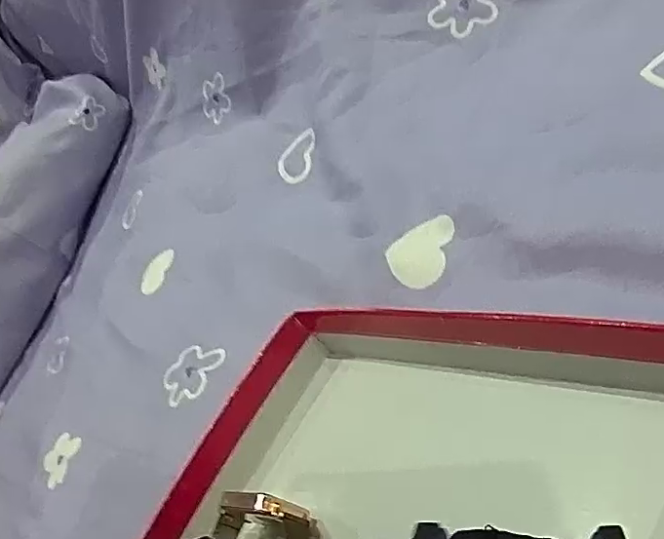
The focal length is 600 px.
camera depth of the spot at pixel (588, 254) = 0.20 m.
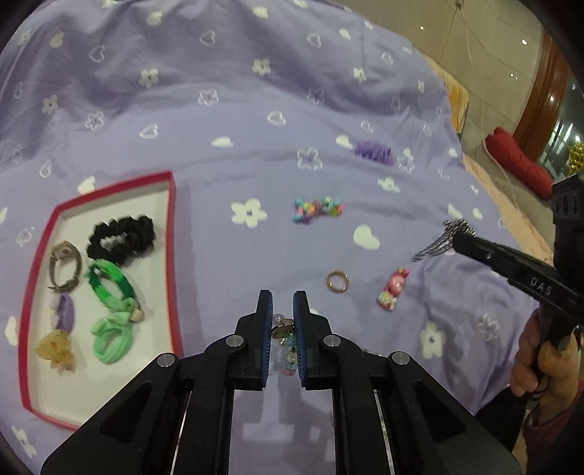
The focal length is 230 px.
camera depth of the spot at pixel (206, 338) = 0.17 m.
